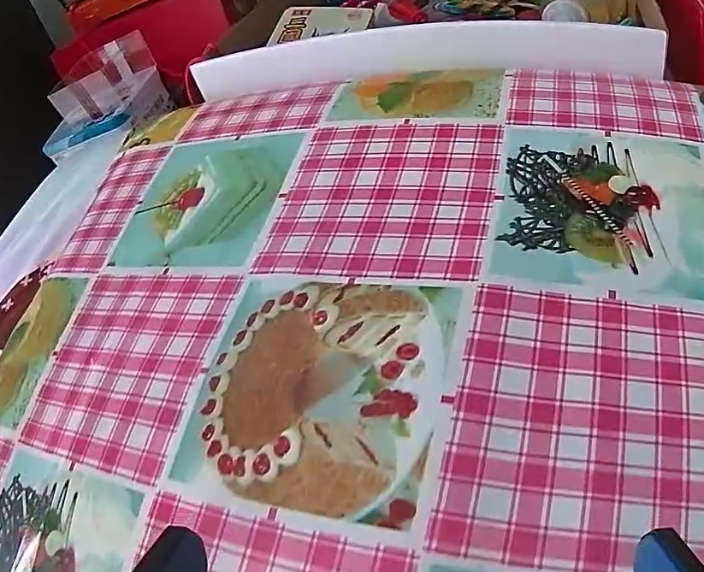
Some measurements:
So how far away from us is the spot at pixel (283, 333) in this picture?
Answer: Approximately 25.0 cm.
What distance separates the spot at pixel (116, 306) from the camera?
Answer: Approximately 30.5 cm.
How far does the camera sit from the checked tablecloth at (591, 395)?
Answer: Approximately 18.9 cm.
